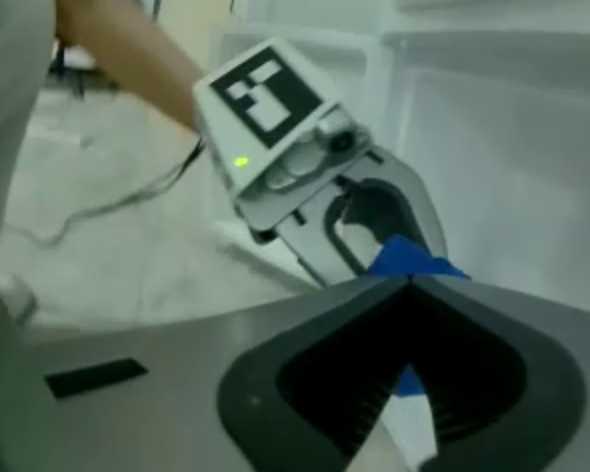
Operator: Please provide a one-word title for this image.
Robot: Grippers
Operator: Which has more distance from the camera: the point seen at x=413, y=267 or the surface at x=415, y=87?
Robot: The surface at x=415, y=87 is further away.
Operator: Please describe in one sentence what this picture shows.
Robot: The picture shows a hand-held gripper bearing a black-and-white square marker, seen beyond the dark jaws of another gripper in the foreground, with a blue item between them and white surfaces behind.
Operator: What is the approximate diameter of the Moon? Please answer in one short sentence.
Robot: The Moon is approximately 3,474 kilometres in diameter.
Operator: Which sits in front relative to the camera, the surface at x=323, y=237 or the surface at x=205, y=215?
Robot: It looks like the surface at x=323, y=237 is nearer.
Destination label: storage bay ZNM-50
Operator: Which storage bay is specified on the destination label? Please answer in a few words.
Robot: Storage bay ZNM-50
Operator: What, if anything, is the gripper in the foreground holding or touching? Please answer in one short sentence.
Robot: It appears to be holding or touching a blue item at the tip of its jaws.
